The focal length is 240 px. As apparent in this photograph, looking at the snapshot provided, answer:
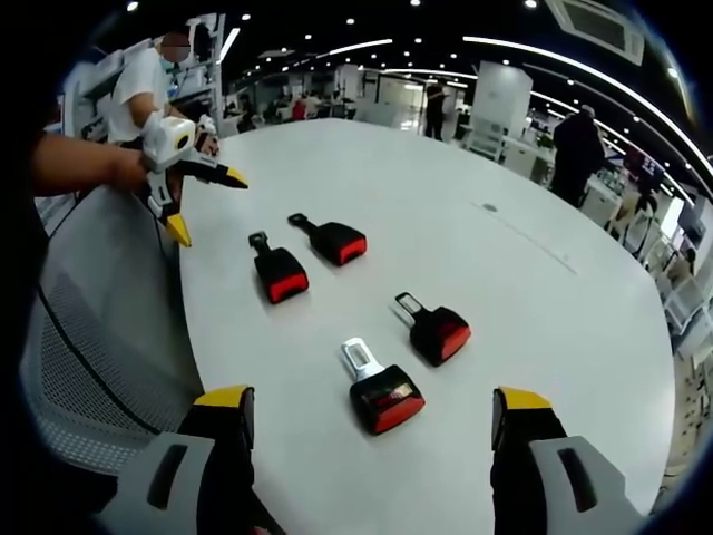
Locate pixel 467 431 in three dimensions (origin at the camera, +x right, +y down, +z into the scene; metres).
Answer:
(0.094, 0.140, 0.167)

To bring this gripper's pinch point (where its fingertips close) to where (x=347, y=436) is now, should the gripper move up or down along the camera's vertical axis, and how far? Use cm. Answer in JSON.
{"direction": "down", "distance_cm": 7.1}

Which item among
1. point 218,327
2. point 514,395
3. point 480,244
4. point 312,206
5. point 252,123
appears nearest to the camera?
point 514,395

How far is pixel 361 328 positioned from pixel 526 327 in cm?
21.6

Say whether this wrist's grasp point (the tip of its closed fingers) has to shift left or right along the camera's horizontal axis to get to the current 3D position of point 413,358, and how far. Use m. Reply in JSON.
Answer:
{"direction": "right", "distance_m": 0.046}

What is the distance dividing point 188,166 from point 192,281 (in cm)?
17.9

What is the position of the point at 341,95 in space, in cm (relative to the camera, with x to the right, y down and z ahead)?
(-51.1, -410.6, 417.8)

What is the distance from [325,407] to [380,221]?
312 millimetres

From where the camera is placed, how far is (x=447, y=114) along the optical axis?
12.816 ft

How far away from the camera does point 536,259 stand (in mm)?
367

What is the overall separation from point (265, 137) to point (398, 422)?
1.335 m

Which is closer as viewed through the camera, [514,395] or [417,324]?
[514,395]

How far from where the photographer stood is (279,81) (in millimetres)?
3622

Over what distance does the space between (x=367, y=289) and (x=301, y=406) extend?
6.18 inches

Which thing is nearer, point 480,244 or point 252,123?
point 480,244

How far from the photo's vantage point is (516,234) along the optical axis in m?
0.423

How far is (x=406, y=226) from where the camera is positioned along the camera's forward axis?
398 mm

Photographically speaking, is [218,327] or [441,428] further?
[218,327]

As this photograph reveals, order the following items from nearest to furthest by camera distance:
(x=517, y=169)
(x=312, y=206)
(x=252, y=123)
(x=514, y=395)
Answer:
(x=514, y=395), (x=312, y=206), (x=517, y=169), (x=252, y=123)

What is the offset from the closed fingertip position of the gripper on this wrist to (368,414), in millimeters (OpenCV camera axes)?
(-1, 45, 39)

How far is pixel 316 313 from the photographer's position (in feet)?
0.844

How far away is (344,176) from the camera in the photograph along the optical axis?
0.558 metres

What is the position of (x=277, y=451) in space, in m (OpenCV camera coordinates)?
(-0.071, 0.145, 0.148)

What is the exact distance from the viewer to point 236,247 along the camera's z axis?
332 millimetres

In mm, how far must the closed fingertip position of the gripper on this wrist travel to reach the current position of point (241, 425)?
76

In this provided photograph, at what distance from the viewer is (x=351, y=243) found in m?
0.305

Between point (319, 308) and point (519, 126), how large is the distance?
5458 millimetres
